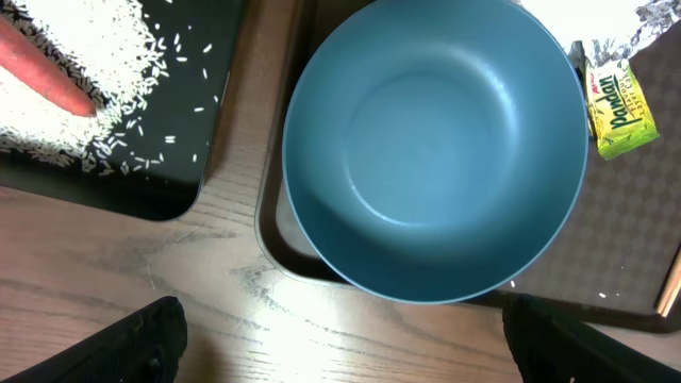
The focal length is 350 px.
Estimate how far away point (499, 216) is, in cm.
26.9
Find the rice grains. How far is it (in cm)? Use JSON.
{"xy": [62, 126], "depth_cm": 23.4}
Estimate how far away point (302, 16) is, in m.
0.24
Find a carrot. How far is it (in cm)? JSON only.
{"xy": [44, 69], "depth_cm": 21.2}
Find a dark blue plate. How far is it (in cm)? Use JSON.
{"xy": [436, 149], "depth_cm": 26.5}
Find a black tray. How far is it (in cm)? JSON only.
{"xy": [175, 182], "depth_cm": 25.0}
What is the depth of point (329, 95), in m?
0.23
